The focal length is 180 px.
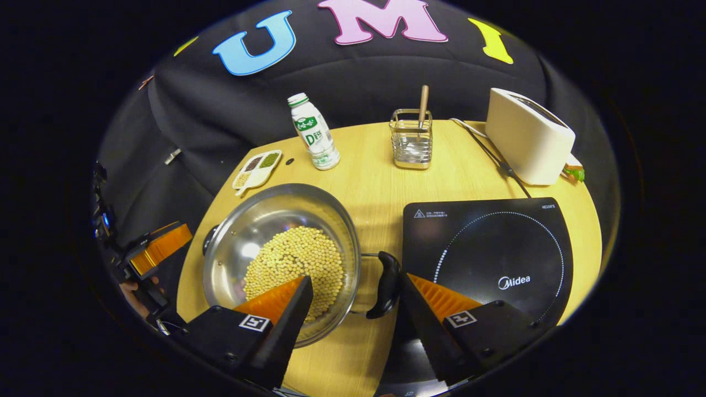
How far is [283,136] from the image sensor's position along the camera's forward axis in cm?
67.2

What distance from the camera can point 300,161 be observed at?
470 millimetres

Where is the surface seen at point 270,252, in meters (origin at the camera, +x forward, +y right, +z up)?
(0.262, -0.140, -0.093)

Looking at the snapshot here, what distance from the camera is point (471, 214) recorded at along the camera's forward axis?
19.5 cm

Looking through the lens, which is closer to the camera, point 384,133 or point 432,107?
point 384,133

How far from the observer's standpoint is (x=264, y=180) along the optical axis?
0.432 meters

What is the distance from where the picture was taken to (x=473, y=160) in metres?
0.315

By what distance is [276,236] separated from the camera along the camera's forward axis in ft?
0.914

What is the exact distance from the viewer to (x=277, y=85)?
476 millimetres

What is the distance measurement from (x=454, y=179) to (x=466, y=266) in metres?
0.204

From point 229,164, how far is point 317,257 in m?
0.760

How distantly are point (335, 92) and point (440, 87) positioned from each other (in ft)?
1.260

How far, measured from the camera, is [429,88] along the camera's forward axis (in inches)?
18.19

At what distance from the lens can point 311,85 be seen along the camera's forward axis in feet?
1.612

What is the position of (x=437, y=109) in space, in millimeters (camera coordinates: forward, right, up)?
(529, 311, 401)

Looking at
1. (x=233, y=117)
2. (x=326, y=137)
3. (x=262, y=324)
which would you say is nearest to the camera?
(x=262, y=324)

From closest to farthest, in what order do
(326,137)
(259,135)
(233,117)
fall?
(326,137) → (233,117) → (259,135)

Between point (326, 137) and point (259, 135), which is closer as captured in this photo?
point (326, 137)

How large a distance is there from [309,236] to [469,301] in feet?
0.769

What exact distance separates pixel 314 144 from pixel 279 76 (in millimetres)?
445

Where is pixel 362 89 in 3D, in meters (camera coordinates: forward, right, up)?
(0.505, 0.026, 0.453)

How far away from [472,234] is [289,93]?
2.403 feet
